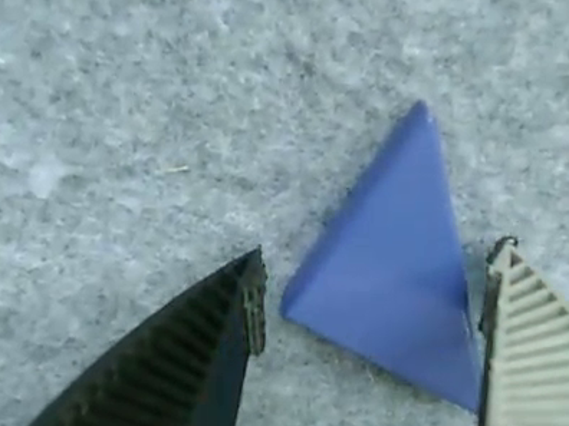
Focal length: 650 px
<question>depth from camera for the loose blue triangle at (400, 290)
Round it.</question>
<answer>12 cm</answer>
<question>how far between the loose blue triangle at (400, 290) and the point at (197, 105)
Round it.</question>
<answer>5 cm</answer>
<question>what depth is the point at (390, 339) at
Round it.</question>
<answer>12 cm</answer>
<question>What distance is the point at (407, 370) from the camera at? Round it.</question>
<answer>12 cm</answer>
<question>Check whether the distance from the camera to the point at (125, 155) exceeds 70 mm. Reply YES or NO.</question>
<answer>YES</answer>
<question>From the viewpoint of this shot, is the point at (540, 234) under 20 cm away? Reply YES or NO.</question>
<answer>YES</answer>
